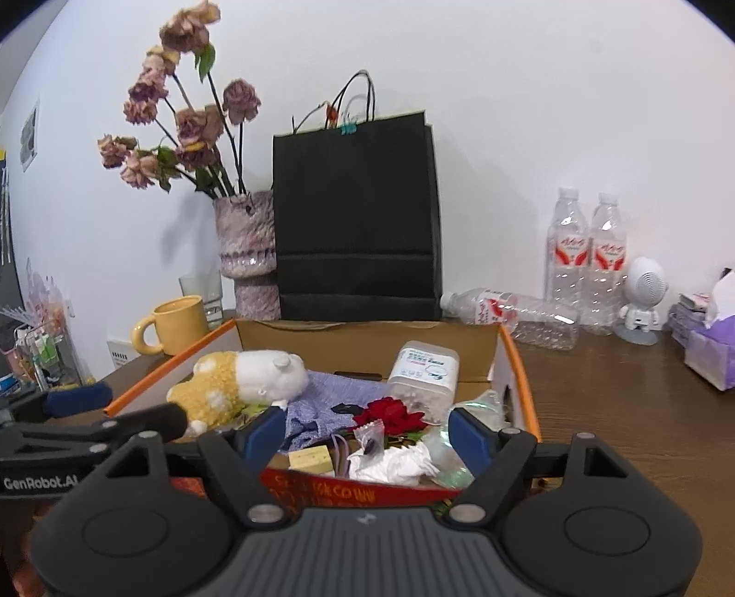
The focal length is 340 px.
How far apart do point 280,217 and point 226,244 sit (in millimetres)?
119

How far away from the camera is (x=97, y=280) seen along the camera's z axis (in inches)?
38.96

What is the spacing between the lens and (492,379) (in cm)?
35.1

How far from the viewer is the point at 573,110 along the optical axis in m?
0.424

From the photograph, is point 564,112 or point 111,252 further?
point 111,252

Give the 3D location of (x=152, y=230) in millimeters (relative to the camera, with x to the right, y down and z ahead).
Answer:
(-595, -202, 808)

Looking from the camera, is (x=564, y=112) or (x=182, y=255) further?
(x=182, y=255)

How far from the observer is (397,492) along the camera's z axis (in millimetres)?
152

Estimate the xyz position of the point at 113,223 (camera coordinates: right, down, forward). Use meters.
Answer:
(-0.814, -0.263, 0.867)

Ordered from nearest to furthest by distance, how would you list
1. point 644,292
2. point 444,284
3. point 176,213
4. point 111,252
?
point 644,292 < point 444,284 < point 176,213 < point 111,252

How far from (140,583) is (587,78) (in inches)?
26.76

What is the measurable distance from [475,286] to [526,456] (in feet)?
1.716

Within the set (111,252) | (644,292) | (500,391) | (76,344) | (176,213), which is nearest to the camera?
(500,391)

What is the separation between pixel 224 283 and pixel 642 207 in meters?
0.816

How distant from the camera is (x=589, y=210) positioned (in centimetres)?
46.3

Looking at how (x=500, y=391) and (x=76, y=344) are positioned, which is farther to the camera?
(x=76, y=344)

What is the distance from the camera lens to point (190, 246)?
76.7 cm

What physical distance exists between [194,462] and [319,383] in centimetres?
29.1

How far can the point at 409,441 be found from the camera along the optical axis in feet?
0.849

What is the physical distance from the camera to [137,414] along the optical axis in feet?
0.423

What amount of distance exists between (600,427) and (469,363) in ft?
0.530

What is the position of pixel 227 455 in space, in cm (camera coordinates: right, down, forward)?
(-3.5, 3.8, 7.3)

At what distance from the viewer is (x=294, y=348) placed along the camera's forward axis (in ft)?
1.346
